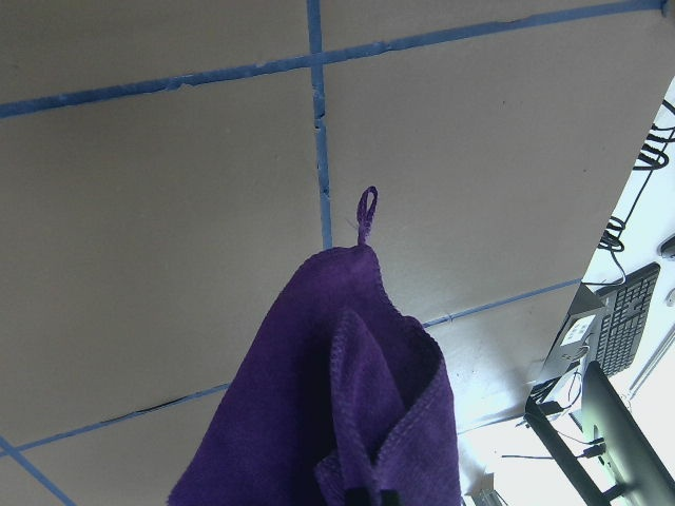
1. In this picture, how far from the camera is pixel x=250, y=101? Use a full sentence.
The camera is separated from pixel x=250, y=101 by 0.391 m.
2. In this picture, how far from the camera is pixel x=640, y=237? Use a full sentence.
The camera is separated from pixel x=640, y=237 by 0.895 m.
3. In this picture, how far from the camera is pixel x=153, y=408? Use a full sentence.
The camera is separated from pixel x=153, y=408 by 0.612 m.
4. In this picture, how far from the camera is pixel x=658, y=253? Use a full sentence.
The camera is separated from pixel x=658, y=253 by 0.968 m.
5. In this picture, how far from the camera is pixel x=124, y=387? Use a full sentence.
The camera is separated from pixel x=124, y=387 by 0.566 m.
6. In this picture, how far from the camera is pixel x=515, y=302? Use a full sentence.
The camera is separated from pixel x=515, y=302 by 0.735 m.
